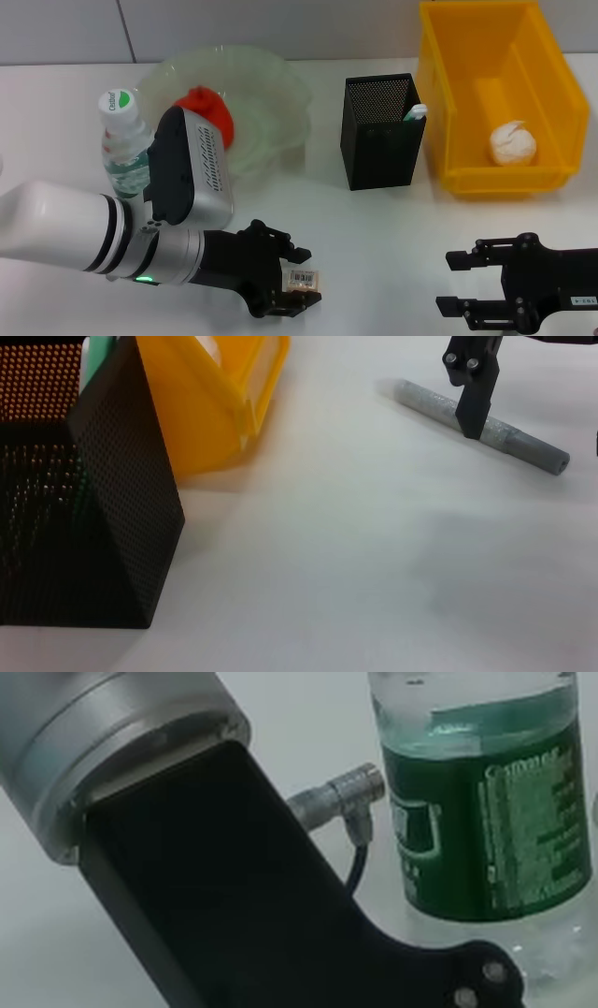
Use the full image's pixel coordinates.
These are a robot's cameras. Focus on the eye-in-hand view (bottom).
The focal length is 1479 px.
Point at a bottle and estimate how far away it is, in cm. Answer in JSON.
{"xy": [483, 732], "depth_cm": 41.2}
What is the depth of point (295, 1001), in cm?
29.8
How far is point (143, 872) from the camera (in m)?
0.303
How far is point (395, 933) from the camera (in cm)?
50.7
